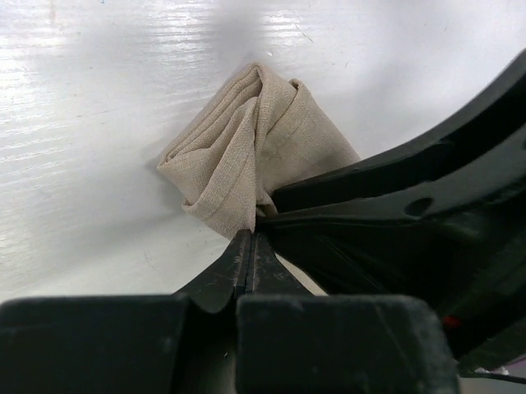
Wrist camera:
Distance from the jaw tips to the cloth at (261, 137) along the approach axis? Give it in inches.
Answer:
1.4 inches
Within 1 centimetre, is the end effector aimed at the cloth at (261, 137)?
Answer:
nope
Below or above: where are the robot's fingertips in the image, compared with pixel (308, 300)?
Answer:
above
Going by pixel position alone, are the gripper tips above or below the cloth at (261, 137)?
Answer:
below
